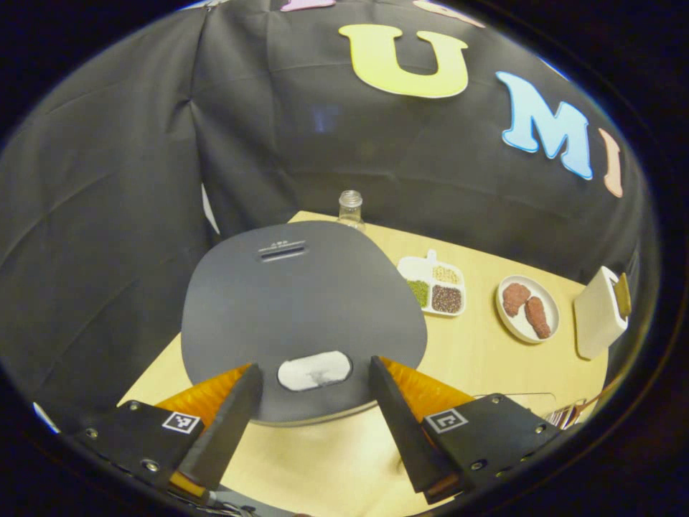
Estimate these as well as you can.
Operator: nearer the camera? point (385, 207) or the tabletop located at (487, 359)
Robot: the tabletop located at (487, 359)
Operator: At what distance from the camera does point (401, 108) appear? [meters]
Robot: 0.44 meters
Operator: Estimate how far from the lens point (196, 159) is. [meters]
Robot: 0.57 meters
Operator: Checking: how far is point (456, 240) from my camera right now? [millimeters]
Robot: 641 millimeters
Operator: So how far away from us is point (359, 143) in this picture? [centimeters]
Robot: 53 centimeters
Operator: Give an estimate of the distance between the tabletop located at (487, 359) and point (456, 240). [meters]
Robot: 0.42 meters
